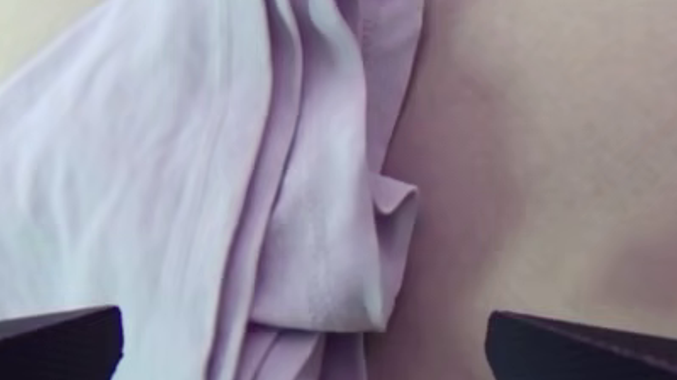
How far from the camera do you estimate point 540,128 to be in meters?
0.139

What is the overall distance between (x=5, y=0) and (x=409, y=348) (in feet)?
1.398

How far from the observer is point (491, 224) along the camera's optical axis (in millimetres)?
142

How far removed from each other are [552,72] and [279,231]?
7.9cm

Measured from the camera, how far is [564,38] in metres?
0.139

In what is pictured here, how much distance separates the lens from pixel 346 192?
132 mm

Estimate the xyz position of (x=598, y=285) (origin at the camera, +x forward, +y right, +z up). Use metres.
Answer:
(0.124, 0.060, -0.022)

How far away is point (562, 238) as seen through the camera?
0.430ft

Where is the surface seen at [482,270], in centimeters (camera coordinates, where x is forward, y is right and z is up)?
(14.1, 3.6, -2.0)

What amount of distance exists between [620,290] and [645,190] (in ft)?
0.077

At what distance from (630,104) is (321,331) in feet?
0.302

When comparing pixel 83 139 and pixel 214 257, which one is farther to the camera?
pixel 83 139

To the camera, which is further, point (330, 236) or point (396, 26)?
point (396, 26)

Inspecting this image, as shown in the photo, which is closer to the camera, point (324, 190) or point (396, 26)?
point (324, 190)

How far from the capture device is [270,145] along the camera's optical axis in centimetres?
13.4

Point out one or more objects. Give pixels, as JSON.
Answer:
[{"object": "t-shirt", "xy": [121, 146]}]

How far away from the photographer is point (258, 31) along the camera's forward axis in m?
0.134

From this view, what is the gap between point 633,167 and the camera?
0.405 ft
